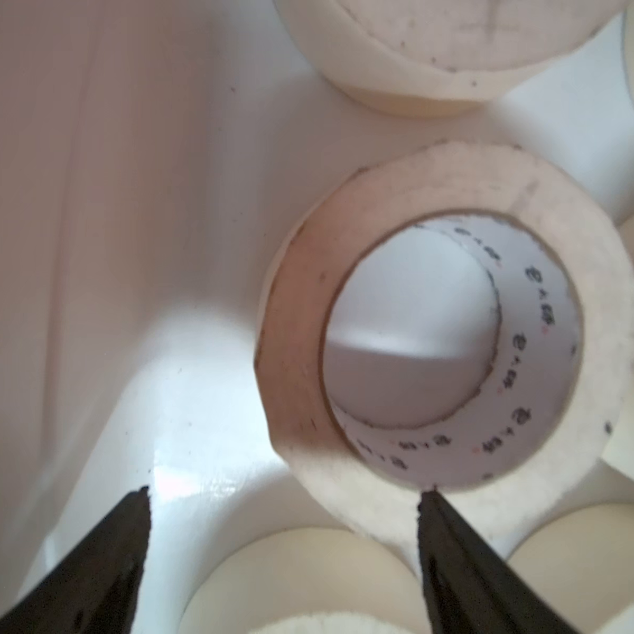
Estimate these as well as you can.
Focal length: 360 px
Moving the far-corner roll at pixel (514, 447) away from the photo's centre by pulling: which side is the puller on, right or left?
Right.
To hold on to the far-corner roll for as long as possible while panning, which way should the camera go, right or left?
Right.
